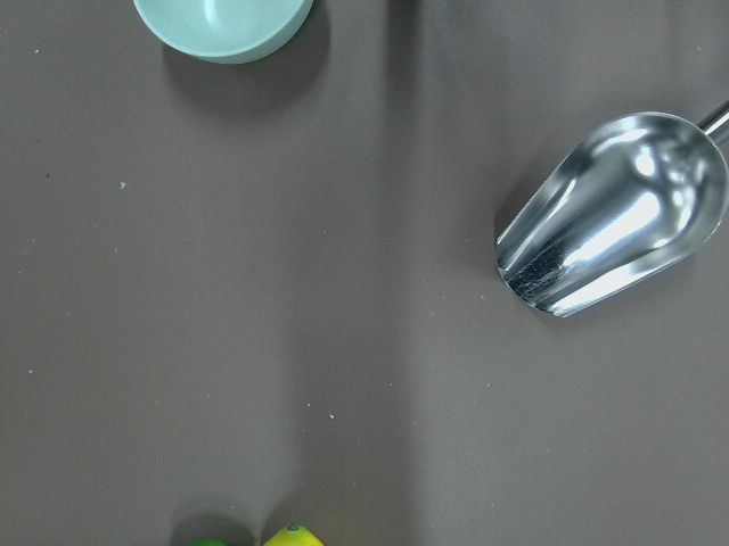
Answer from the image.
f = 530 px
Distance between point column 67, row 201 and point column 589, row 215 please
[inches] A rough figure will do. That's roughly 16 inches.
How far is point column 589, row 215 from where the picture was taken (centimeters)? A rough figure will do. Estimated at 35 centimeters.
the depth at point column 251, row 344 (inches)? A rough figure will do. Its depth is about 16 inches.
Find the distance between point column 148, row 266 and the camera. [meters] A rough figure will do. It's roughly 0.42 meters from the lens.
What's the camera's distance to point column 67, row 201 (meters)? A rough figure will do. Estimated at 0.43 meters.
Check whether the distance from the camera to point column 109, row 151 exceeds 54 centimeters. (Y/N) N
